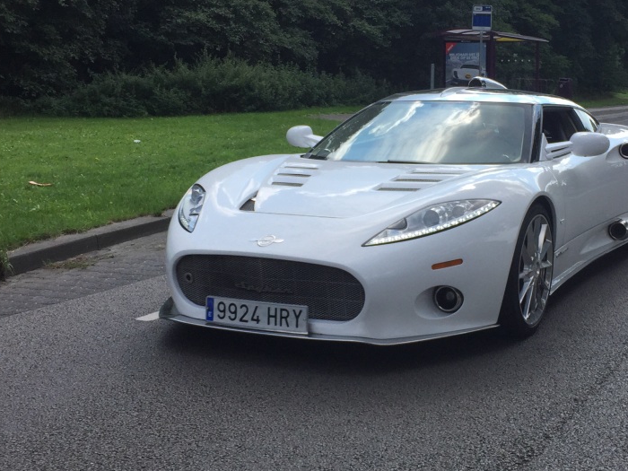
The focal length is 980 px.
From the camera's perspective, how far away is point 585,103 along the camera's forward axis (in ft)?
132

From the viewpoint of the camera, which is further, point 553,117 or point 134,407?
point 553,117

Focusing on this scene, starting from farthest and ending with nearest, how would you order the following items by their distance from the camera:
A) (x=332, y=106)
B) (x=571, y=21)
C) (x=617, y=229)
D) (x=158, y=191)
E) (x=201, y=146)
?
(x=571, y=21) → (x=332, y=106) → (x=201, y=146) → (x=158, y=191) → (x=617, y=229)

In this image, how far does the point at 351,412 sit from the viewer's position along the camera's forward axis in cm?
435

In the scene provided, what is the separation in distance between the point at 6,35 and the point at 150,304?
1974cm

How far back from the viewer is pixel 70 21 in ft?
84.9

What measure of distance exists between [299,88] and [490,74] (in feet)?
18.3

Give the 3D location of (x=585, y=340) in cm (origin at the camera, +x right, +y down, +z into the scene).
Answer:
(155, 60, 549)

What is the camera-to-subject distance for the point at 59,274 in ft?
25.1

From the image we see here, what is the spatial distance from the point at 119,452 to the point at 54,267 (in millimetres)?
4189

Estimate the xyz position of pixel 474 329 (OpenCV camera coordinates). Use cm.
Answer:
(83, 49, 506)

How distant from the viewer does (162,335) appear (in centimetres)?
570

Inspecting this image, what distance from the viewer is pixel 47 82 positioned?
83.2 feet

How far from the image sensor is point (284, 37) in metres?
30.3

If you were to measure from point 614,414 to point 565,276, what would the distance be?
6.49 feet

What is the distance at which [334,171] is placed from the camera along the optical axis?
5867mm

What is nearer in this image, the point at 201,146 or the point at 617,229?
the point at 617,229

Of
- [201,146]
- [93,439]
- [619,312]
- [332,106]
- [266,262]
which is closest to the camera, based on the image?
[93,439]

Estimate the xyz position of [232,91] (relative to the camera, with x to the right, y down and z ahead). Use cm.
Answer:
(-206, -367, 2516)

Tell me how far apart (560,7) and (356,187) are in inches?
1674

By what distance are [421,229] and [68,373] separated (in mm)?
1924

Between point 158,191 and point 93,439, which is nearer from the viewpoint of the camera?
point 93,439

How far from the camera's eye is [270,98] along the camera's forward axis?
2565 cm
